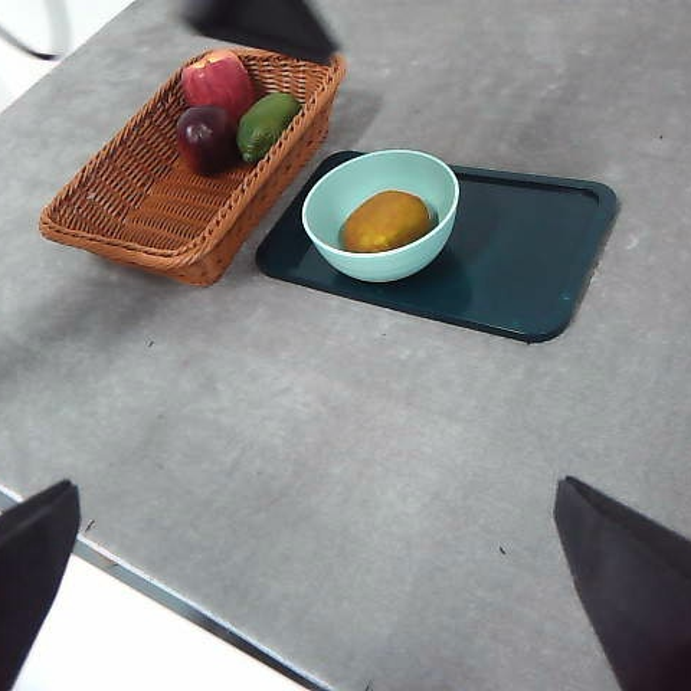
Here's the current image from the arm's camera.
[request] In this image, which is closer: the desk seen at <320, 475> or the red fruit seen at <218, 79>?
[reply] The desk, by the look of it.
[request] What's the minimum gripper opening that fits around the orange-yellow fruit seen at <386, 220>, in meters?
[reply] About 0.071 m, judging by the image.
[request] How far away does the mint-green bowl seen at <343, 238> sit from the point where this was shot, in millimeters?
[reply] Somewhere near 521 mm.
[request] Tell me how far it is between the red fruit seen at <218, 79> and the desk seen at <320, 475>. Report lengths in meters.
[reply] It's about 0.416 m.
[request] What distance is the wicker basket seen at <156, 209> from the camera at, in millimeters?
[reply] Maybe 636 mm.
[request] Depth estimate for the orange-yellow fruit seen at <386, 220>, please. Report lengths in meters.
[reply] Around 0.494 m.
